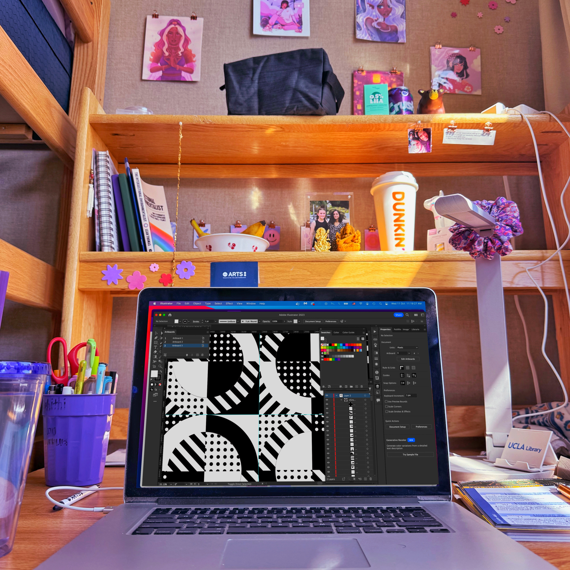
Input: the laptop keyboard further from lens than the purple pen cup near x=76, y=437
Answer yes or no.
Output: No.
Input: Distance of the spot at x=160, y=262 relative to the laptop keyboard near x=289, y=520? Report lengths in cm. No need to be exact. Leave out the unit.
Output: 51
Input: What distance is the desk lamp from the camera at? Report lengths in cm. No need to be exact. Leave out the unit.
Output: 94
Input: Range to the spot at x=193, y=468? Report lengths in cm. No need to be exact. Leave out the unit.
Output: 68
Input: The spot at x=347, y=410 — depth? Report lengths in cm. No need to be exact. Leave out the unit.
Output: 71
